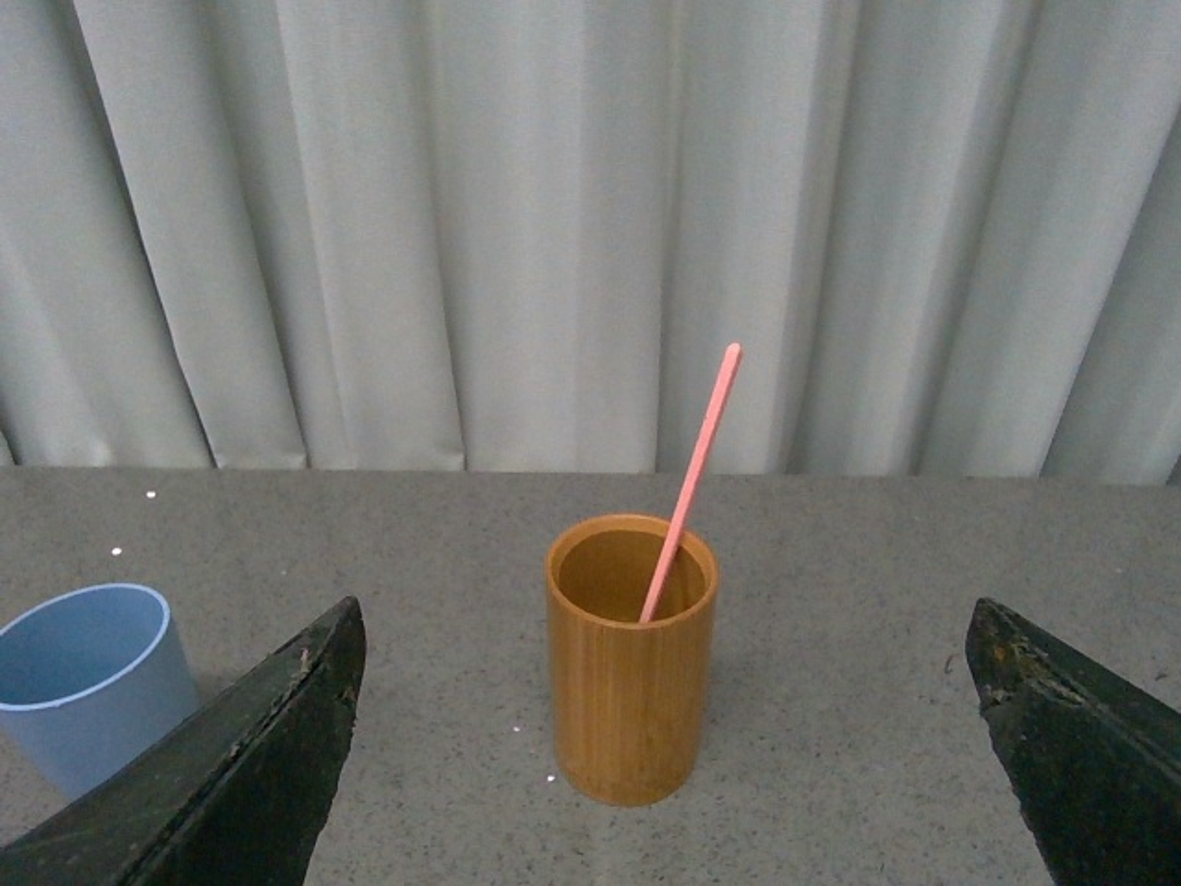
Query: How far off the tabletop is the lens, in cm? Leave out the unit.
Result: 35.3
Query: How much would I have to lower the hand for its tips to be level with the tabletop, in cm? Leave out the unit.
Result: 28.2
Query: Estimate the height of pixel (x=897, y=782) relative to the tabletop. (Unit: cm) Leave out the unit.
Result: 0.0
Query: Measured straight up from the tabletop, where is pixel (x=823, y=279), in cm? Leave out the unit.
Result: 16.0
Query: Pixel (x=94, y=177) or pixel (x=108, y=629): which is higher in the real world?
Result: pixel (x=94, y=177)
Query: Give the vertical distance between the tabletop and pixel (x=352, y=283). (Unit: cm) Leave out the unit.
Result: 17.7
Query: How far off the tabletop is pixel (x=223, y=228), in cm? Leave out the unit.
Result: 21.7
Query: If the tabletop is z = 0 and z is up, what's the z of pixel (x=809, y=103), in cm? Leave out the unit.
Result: 30.3
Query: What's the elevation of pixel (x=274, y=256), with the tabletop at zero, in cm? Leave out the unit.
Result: 18.8
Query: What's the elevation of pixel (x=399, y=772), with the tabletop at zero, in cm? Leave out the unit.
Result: 0.0
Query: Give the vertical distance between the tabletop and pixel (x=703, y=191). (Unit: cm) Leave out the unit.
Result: 23.6
